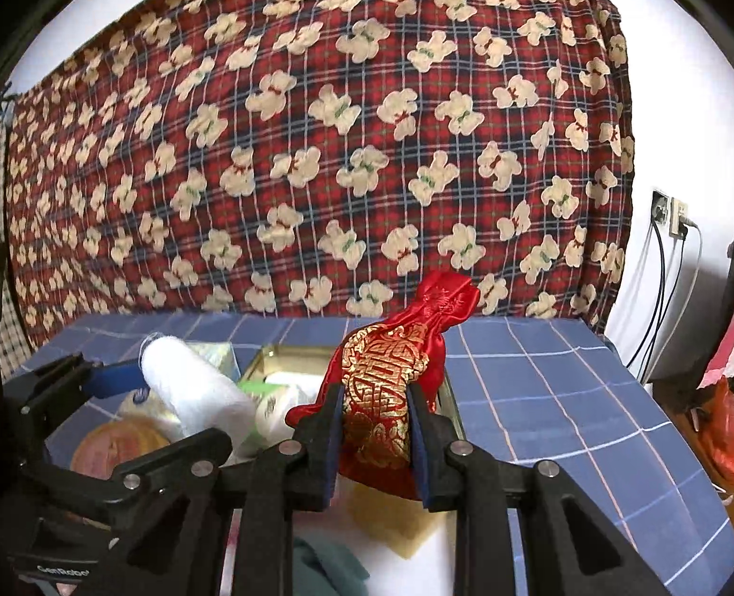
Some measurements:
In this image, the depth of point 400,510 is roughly 17.3 cm.
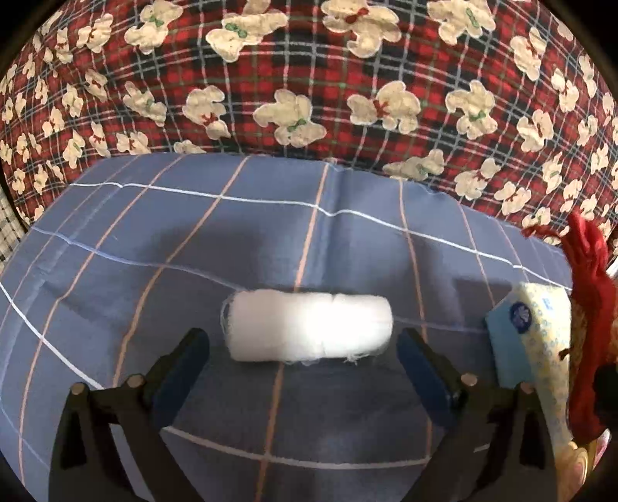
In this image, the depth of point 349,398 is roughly 10.8 cm.
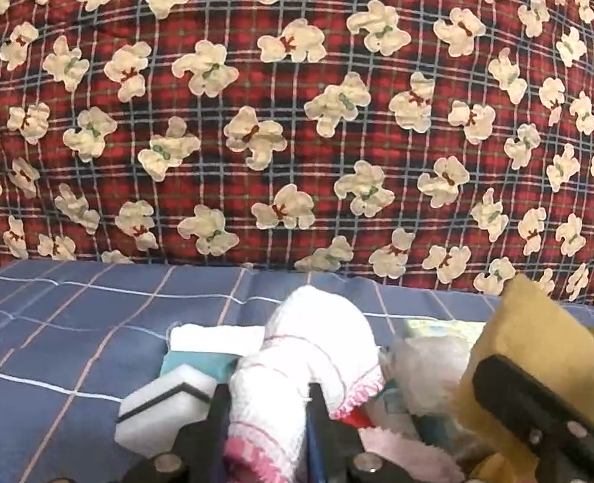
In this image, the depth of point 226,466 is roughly 7.9 cm.
